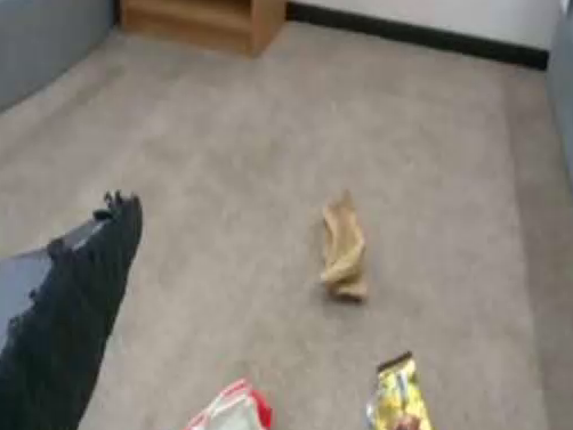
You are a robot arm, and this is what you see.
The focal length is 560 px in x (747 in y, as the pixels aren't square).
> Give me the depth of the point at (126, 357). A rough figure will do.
0.7 m or so.
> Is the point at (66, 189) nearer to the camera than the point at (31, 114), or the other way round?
That's the point at (66, 189).
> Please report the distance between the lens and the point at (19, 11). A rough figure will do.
Depth: 1.2 m.
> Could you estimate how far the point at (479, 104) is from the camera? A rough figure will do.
It's roughly 1.4 m from the lens.
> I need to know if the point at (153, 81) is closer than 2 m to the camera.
yes
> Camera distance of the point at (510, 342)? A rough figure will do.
Somewhere near 0.8 m.
